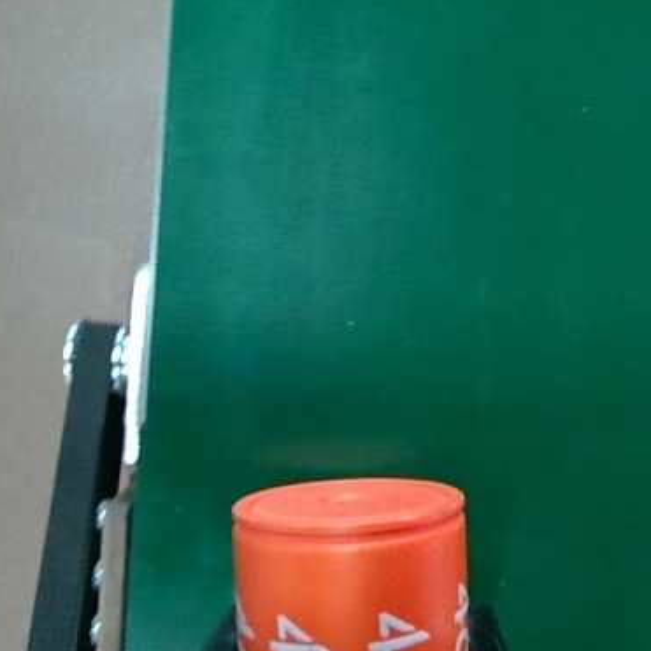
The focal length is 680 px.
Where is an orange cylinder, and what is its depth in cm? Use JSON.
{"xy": [351, 567], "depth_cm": 11.3}
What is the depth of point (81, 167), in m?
0.217
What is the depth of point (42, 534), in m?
0.221
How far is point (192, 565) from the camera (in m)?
0.159
